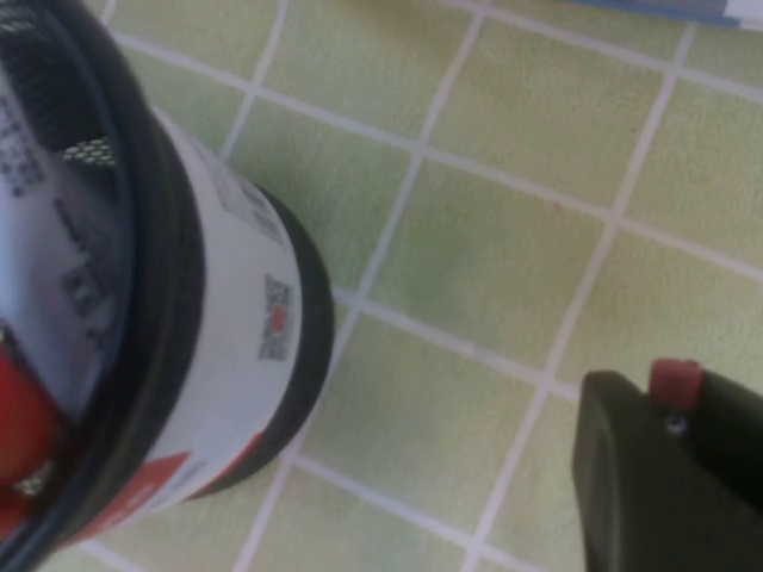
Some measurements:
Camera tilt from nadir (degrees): 12°
